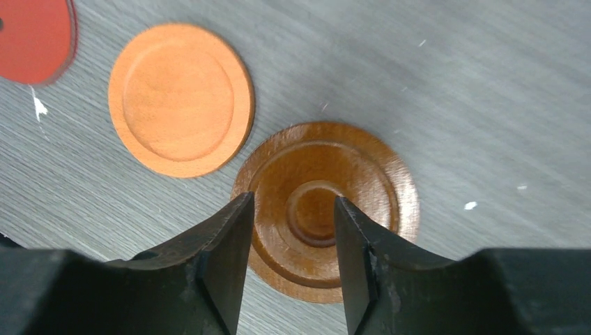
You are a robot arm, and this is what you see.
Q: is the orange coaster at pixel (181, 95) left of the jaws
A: yes
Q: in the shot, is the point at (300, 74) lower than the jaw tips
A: no
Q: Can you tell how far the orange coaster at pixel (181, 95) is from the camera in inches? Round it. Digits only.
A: 7
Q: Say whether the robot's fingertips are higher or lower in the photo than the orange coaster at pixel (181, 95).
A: lower
